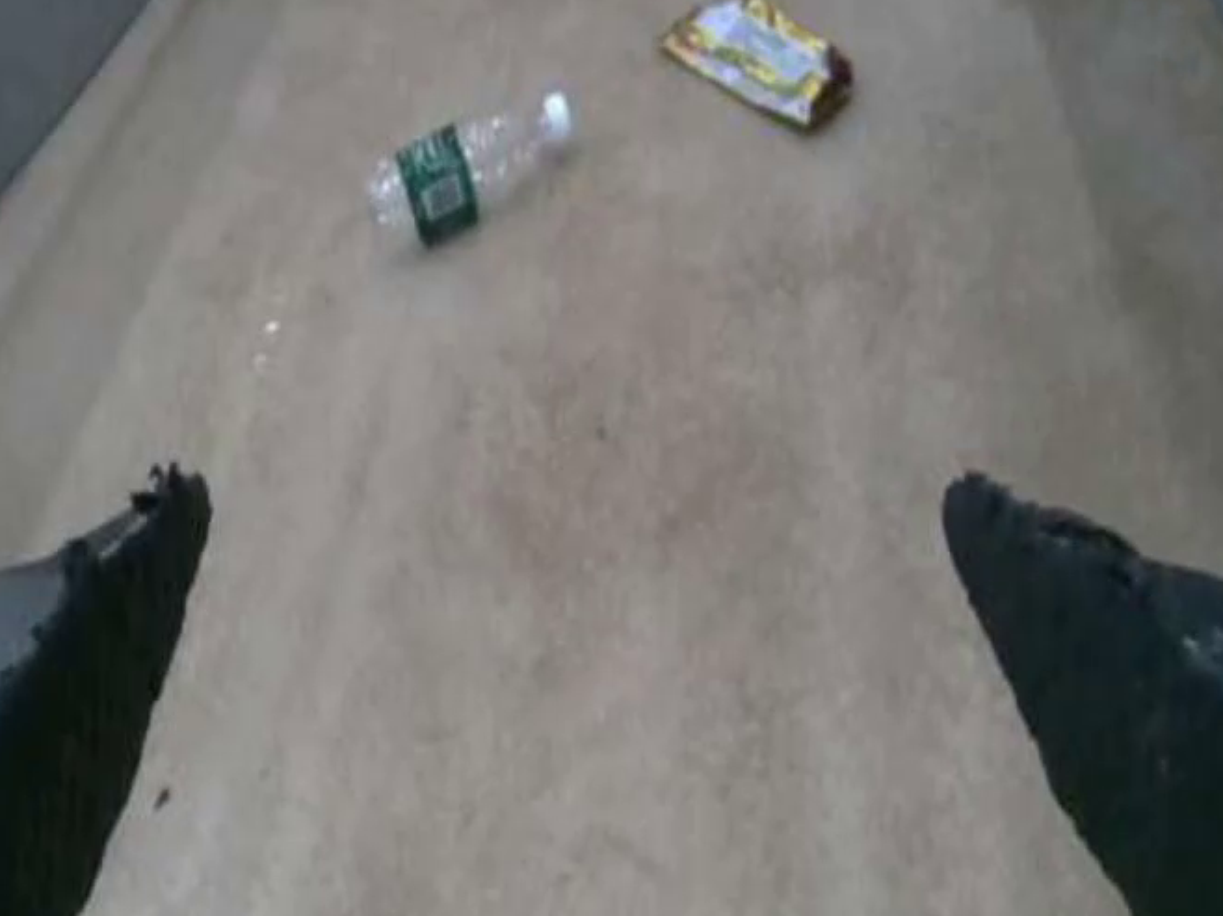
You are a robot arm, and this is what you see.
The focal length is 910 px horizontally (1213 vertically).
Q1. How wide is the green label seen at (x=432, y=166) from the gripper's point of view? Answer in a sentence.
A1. To fit around the green label seen at (x=432, y=166), the fingers should spread 5.3 centimetres.

